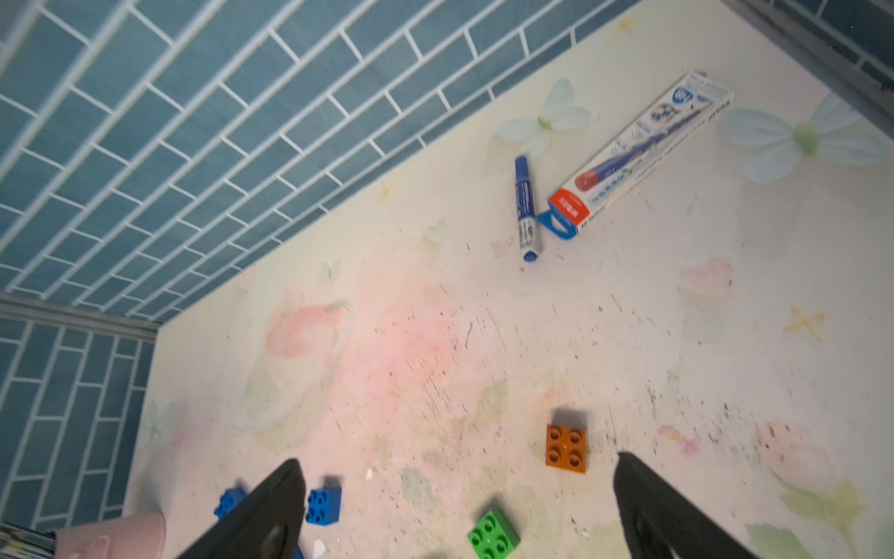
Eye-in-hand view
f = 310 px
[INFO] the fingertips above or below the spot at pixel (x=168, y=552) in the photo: Above.
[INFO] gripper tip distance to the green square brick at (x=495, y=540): 23.2 cm.
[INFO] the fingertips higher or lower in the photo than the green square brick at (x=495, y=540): Higher.
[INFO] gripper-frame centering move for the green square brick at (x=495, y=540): 3.6 cm right, 21.1 cm down.
